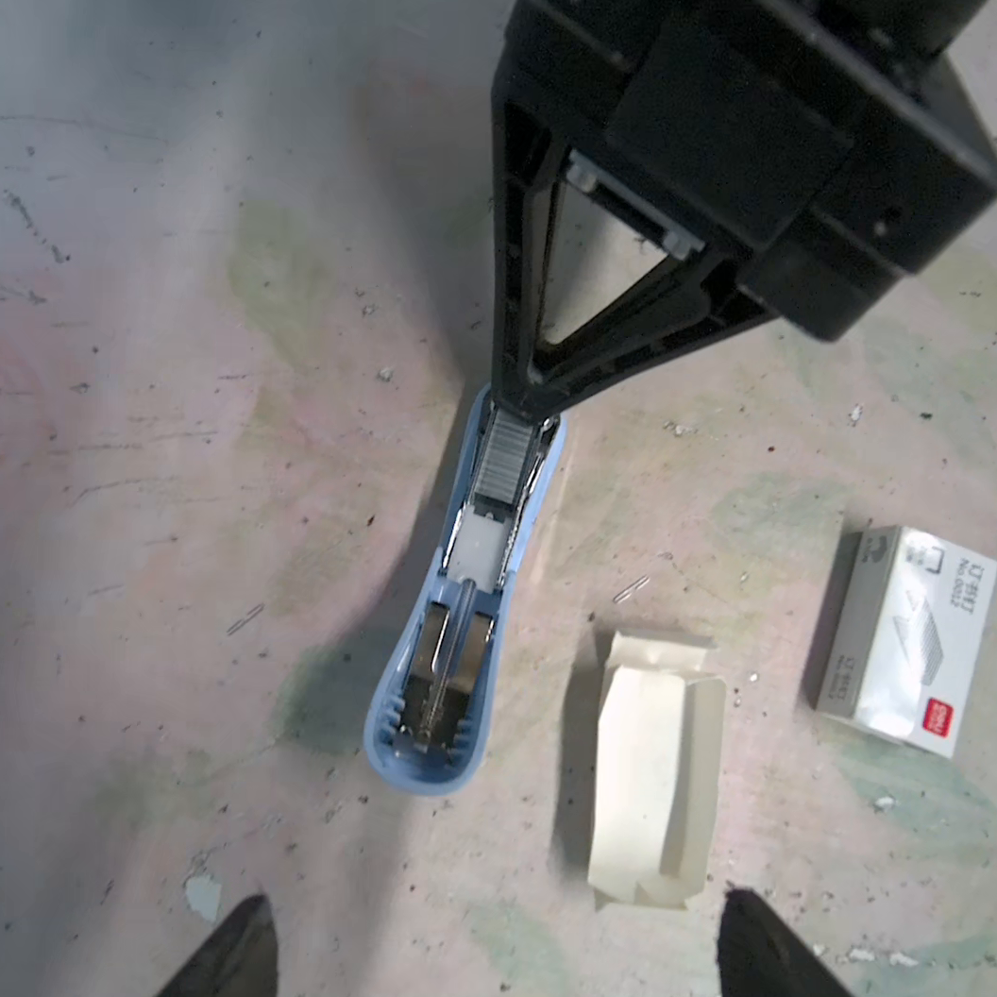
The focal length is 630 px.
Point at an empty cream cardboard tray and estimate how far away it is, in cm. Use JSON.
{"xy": [656, 769], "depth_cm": 18.3}
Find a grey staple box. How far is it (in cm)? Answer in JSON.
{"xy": [902, 637], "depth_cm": 17.5}
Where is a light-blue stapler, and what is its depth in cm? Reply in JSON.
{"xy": [453, 612], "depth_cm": 17.2}
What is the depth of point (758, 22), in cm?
7.3
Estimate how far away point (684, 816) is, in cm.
18.2
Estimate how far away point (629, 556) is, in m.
0.19
